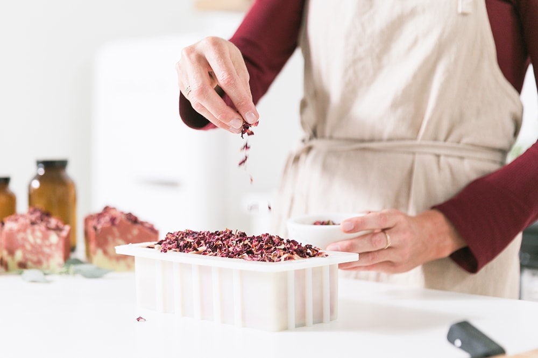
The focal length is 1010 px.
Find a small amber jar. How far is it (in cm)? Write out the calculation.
Pixel: (55, 193)
Endpoints: (41, 161), (75, 248)
Size in the image = √((75 − 41)² + (248 − 161)²) = 93 px
Real size ≈ 14.2 cm
Depth = focal length × real size ÷ size in the image = 1010 × 14.2 ÷ 93 = 154.2 cm
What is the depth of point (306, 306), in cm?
109.3
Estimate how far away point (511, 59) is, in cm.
141.8
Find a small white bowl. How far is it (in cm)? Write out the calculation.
Pixel: (320, 232)
Endpoints: (288, 231), (370, 231)
Size in the image = 370 − 288 = 82 px
Real size ≈ 9.8 cm
Depth = focal length × real size ÷ size in the image = 1010 × 9.8 ÷ 82 = 120.7 cm
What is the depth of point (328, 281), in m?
1.11
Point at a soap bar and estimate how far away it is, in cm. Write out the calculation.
Pixel: (114, 236)
Endpoints: (86, 246), (153, 225)
Size in the image = √((153 − 86)² + (246 − 225)²) = 70 px
Real size ≈ 9.8 cm
Depth = focal length × real size ÷ size in the image = 1010 × 9.8 ÷ 70 = 141.4 cm
